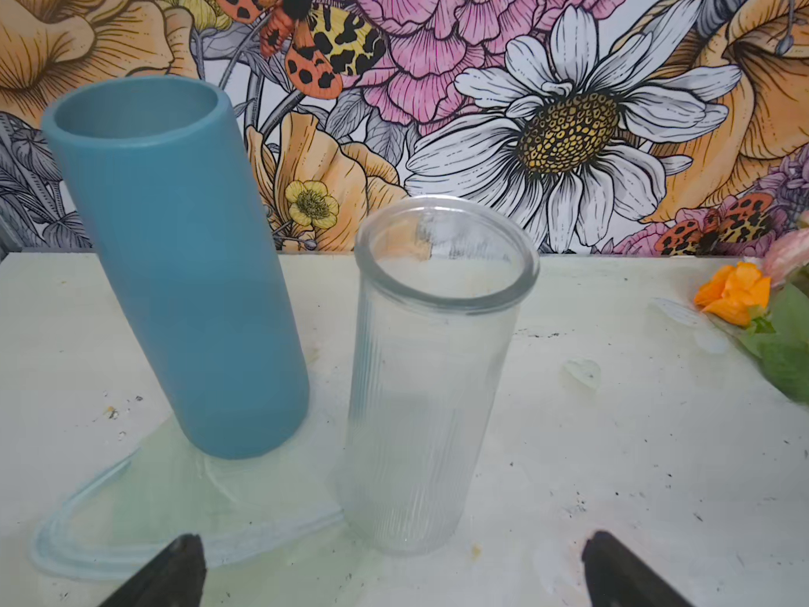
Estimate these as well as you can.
left shift needed to align gripper with the stem near (x=295, y=97)?

yes

Tell me the distance from the camera to the stem near (x=295, y=97).

approx. 37.2cm

Quick one: in the hand's frame, is the stem near (x=295, y=97) up or down from the tool line, and how far?

up by 11.0cm

